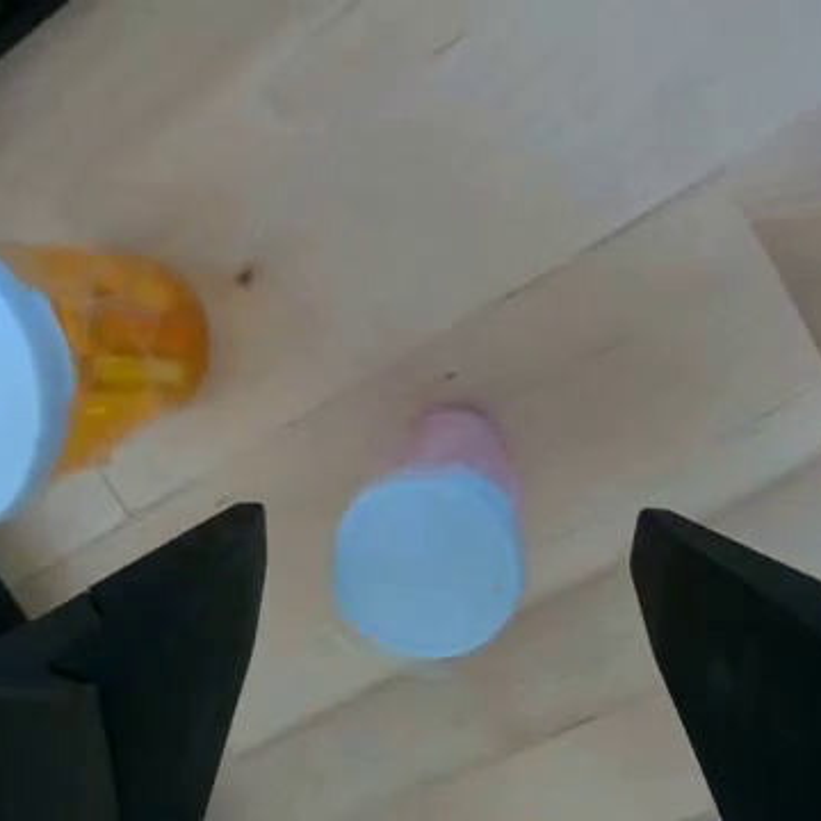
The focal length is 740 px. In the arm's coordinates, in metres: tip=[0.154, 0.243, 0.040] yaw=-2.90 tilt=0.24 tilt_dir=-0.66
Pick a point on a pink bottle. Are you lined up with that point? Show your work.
Pink bottle: at (429, 548)
Spot straight below the gripper: (453, 546)
Offset right in the image ≈ -0.002 m
Offset up in the image ≈ 0.003 m
Image right, in the arm's axes = (cos(yaw), sin(yaw)) = (cos(-2.90), sin(-2.90)) = (-0.971, -0.239)
Image up, in the arm's axes = (-sin(yaw), cos(yaw)) = (0.239, -0.971)
Move = offset right · image right + offset up · image up = -0.002 · (-0.971, -0.239) + 0.003 · (0.239, -0.971) = (0.003, -0.002) m
Target = tip + move = (0.154, 0.243) + (0.003, -0.002) = (0.157, 0.241) m
Distance to move = √(0.003² + (-0.002)²) = 0.004 m
Lined up (within 0.02 m)? 0.004 < 0.02, so yes
